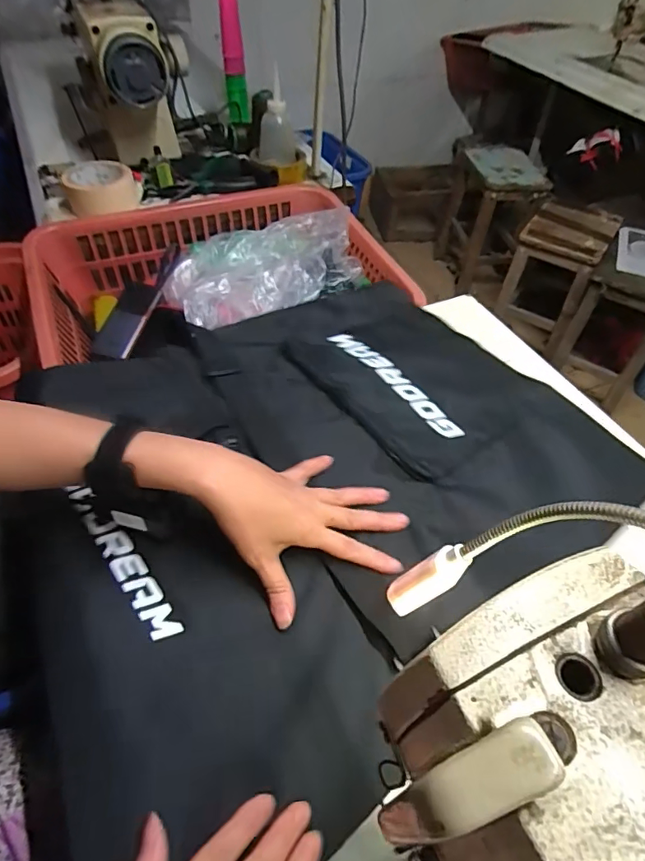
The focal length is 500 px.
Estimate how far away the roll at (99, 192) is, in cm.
77.1
